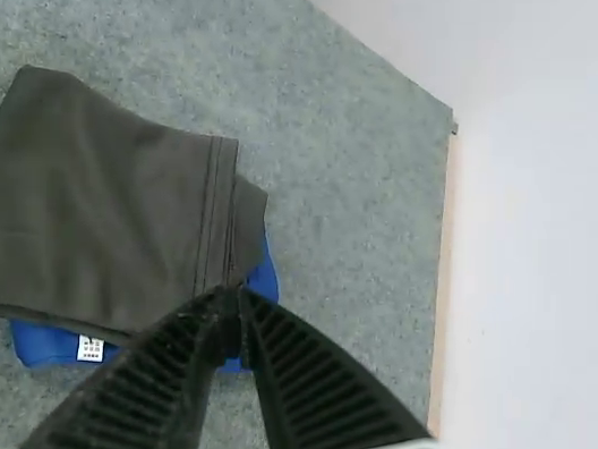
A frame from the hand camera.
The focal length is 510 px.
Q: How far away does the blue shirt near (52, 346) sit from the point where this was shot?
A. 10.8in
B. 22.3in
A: A
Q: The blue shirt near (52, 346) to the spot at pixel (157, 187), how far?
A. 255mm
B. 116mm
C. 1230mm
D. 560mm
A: B
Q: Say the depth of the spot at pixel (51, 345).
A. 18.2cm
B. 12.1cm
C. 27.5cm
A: C
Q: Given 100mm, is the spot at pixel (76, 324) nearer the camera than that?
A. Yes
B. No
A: B
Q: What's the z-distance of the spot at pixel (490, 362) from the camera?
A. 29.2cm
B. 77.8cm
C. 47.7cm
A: C
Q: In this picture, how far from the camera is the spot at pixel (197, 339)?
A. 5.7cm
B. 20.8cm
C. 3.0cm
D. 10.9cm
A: D
